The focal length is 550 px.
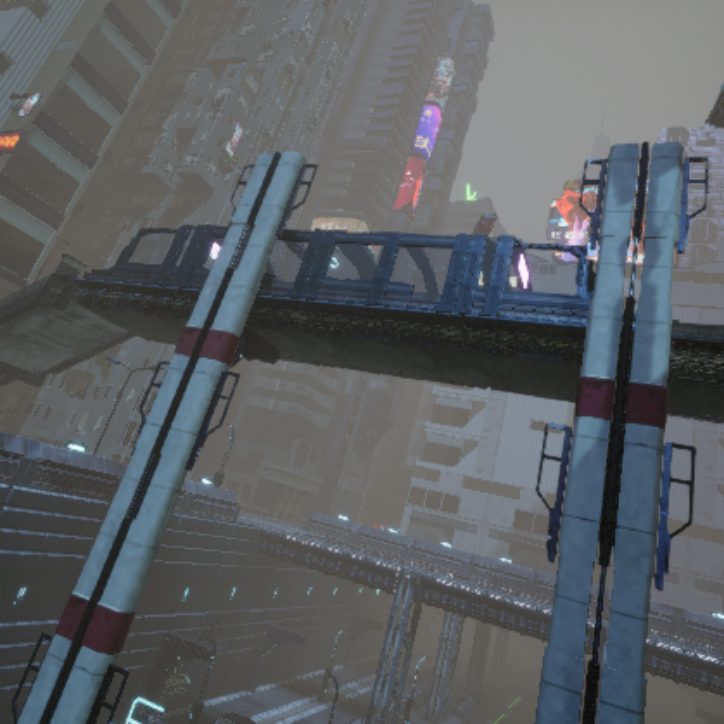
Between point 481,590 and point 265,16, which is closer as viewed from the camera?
point 481,590

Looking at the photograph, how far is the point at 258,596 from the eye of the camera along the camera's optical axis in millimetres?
48364

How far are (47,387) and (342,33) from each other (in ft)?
186

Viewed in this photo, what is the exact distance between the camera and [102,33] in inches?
1822

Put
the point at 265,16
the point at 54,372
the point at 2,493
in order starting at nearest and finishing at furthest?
the point at 2,493 < the point at 54,372 < the point at 265,16

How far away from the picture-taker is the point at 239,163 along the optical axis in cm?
5860

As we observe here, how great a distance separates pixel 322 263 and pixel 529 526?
66.0m

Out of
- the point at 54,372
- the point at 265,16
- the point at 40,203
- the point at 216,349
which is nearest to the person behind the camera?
the point at 216,349

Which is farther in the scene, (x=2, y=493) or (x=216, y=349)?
(x=2, y=493)

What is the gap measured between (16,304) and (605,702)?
2903 cm

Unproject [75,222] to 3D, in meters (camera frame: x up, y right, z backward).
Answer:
(12.51, -24.81, -50.06)

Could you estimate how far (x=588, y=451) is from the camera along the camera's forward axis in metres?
13.9

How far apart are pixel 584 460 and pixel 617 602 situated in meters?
3.20

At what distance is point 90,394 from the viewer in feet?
186

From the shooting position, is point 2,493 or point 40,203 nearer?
point 2,493

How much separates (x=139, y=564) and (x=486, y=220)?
44.3m

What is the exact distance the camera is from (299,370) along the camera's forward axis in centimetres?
8049

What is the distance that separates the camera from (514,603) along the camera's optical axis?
3763 centimetres

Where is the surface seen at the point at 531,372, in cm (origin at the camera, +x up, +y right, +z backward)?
(-30, 581, -1842)

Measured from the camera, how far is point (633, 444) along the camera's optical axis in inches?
533

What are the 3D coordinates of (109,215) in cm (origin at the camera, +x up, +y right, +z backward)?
(1678, -2795, -6370)

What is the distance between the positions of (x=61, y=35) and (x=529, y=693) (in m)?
87.9

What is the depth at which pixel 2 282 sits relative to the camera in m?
44.1
